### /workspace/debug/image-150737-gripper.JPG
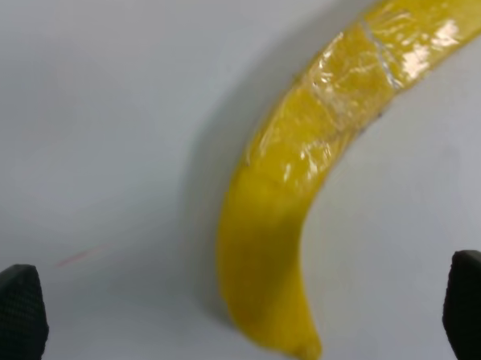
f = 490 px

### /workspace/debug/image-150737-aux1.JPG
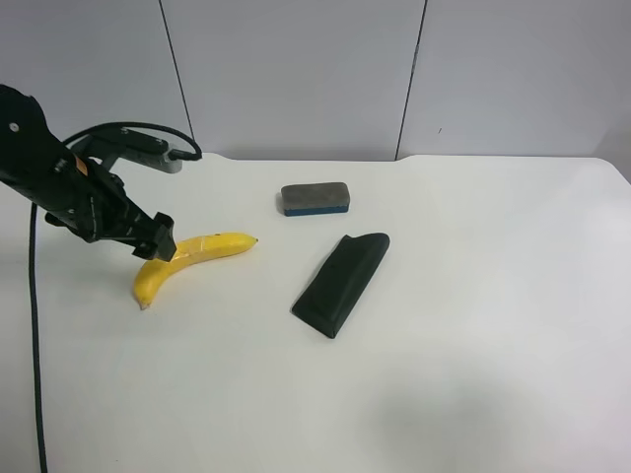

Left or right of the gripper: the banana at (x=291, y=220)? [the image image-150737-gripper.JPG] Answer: Right.
